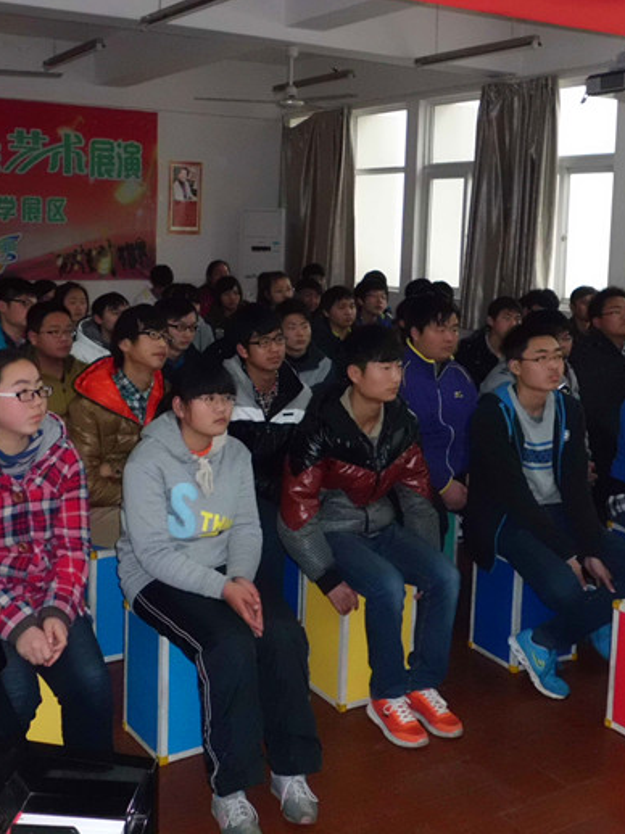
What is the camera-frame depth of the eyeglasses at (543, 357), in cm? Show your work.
Edges: (521, 358), (562, 355)
Actual size parallel to the image plane ≈ 16.0 cm
Apparent size = √((562 - 521)² + (358 - 355)²) = 41 px
Focal length ≈ 970 px
Depth = focal length · actual size / apparent size = 970 · 16.0 / 41 = 378.5 cm
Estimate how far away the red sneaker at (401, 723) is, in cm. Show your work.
Edges: (383, 698), (414, 749)
Actual size parallel to the image plane ≈ 20.1 cm
Apparent size = √((414 - 383)² + (749 - 698)²) = 60 px
Depth = focal length · actual size / apparent size = 970 · 20.1 / 60 = 324.9 cm
